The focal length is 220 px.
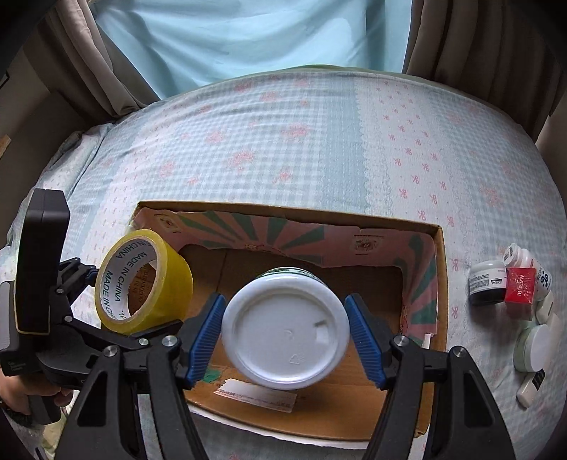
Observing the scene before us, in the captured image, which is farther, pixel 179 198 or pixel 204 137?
pixel 204 137

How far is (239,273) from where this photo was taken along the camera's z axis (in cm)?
25.2

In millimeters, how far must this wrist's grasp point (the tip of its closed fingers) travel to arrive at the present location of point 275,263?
118

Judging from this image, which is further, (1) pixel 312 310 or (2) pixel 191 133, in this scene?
(2) pixel 191 133

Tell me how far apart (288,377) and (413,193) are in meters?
0.270

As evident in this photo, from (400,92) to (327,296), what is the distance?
49.2 centimetres

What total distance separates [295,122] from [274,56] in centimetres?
51.5

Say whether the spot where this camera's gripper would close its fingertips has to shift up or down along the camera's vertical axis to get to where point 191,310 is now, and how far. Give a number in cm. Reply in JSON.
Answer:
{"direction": "down", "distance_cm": 5.2}

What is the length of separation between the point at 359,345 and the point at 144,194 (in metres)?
0.419

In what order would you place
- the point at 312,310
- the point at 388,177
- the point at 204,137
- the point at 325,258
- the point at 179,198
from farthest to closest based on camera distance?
the point at 204,137 → the point at 179,198 → the point at 388,177 → the point at 325,258 → the point at 312,310

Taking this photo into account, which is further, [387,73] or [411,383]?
[387,73]

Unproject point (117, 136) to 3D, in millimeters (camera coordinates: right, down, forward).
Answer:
(-577, -362, 513)

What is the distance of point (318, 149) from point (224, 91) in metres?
0.341

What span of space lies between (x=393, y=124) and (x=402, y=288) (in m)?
0.286

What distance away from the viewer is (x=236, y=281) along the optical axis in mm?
249

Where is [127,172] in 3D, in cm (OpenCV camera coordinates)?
(-37.4, -16.2, 39.6)

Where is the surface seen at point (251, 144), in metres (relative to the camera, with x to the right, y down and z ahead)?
(-0.054, -0.161, 0.336)

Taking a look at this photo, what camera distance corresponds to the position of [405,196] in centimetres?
25.1

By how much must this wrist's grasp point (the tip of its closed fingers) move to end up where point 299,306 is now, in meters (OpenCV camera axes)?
(0.007, -0.004, -0.027)

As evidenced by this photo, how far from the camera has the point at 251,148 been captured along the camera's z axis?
1.088 feet

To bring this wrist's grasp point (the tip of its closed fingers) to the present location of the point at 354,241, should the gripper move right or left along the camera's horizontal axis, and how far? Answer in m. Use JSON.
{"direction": "right", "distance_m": 0.062}

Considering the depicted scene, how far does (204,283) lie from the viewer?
0.255 metres

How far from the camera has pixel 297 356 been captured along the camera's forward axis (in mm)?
99

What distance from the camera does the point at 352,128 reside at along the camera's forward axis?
316 mm

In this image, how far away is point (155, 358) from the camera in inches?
2.39

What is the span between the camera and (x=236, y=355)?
0.099 metres

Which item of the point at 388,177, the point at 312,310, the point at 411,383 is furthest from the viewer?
the point at 388,177
